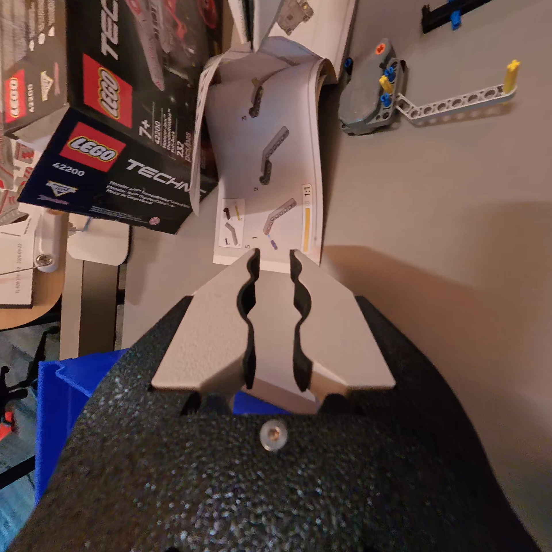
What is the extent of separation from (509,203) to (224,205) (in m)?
0.243

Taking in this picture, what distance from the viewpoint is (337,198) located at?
0.208m

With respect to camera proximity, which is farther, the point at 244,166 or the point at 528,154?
the point at 244,166

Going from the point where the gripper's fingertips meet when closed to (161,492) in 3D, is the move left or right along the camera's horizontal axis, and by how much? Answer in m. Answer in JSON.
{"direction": "left", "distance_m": 0.021}

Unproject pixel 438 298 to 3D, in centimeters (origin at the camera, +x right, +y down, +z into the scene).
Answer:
(12.5, 1.8, 17.9)

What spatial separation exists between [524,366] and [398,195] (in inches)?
5.86

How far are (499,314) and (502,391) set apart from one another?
54 mm

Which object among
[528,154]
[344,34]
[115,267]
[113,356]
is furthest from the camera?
[115,267]

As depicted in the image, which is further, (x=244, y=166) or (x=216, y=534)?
(x=244, y=166)

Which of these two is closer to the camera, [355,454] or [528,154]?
[355,454]

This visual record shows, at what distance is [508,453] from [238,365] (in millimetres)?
223

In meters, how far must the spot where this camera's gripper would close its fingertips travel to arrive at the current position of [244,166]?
0.130

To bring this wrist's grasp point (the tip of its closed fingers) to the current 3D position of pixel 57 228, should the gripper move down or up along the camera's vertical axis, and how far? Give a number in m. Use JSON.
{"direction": "up", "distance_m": 0.032}

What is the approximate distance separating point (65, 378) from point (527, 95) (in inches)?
17.02

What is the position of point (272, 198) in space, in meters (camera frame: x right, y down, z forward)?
(-0.003, -0.077, 0.230)

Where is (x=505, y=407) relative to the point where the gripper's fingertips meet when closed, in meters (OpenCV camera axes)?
(0.162, 0.107, 0.011)

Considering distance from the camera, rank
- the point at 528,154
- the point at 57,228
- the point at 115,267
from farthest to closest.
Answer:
the point at 115,267, the point at 57,228, the point at 528,154

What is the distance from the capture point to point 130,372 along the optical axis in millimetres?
67

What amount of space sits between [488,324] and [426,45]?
0.699 feet

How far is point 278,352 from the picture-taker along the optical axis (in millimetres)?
239

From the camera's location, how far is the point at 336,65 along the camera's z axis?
0.200 metres

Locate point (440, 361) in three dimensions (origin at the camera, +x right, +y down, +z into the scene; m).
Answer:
(0.128, 0.067, 0.180)

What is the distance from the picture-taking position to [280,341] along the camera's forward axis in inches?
9.37

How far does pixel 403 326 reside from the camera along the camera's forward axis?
0.190 m

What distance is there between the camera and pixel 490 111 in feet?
0.529

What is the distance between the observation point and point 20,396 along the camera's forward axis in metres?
1.595

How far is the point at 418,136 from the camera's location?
0.591ft
